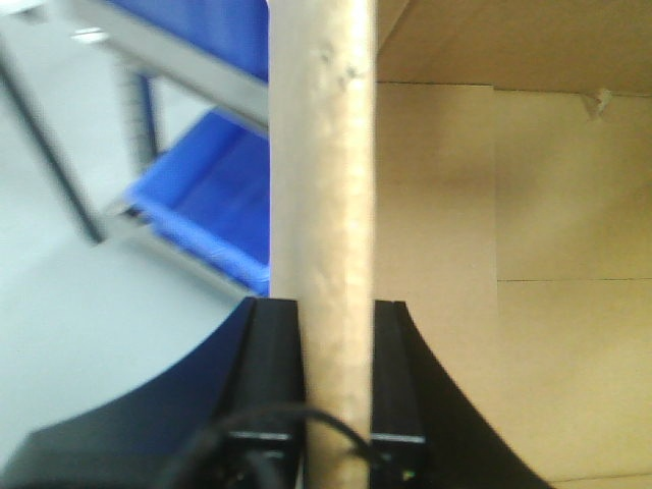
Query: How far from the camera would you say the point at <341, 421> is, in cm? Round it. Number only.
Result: 8
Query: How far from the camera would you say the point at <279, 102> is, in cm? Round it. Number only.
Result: 13
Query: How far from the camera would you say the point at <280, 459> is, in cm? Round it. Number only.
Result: 7
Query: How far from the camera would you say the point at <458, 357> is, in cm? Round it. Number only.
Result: 31
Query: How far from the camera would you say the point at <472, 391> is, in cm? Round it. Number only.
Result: 32
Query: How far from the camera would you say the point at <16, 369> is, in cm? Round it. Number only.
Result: 116
